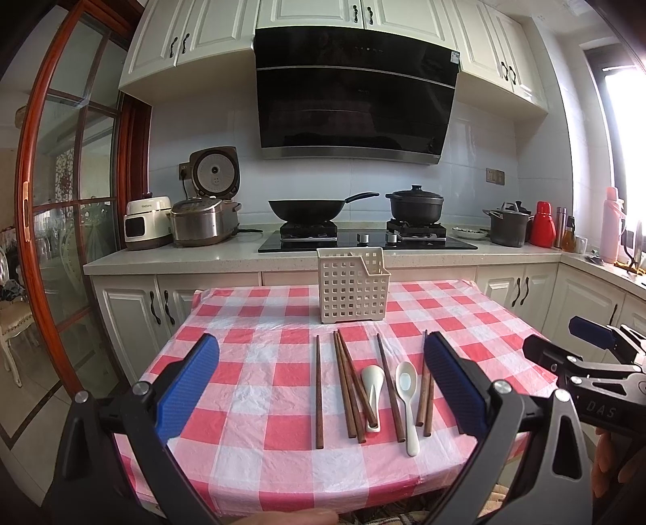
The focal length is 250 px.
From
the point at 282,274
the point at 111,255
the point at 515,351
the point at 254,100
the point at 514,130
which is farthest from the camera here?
the point at 514,130

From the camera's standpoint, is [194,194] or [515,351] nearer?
[515,351]

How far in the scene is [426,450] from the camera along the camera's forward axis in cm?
21.6

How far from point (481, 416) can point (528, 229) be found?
1.44 m

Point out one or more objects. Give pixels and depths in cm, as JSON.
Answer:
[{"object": "counter", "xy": [195, 261], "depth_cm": 70.6}]

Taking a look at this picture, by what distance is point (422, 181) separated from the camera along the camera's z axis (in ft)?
4.20

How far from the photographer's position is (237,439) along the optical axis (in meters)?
0.24

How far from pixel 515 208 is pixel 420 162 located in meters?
0.56

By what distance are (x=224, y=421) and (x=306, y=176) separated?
1.18 m

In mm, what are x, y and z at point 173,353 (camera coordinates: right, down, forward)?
(-286, 168, 399)

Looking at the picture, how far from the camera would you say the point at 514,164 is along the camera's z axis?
125.6cm

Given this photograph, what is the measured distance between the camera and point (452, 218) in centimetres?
135.1

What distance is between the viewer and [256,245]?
89.9 centimetres

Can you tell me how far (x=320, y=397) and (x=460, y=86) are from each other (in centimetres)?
150.9

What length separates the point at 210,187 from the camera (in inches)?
44.57

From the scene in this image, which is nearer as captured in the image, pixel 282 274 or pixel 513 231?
pixel 282 274

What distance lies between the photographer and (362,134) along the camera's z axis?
41.75 inches

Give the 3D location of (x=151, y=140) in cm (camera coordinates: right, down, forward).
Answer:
(-102.5, -75.4, 110.0)
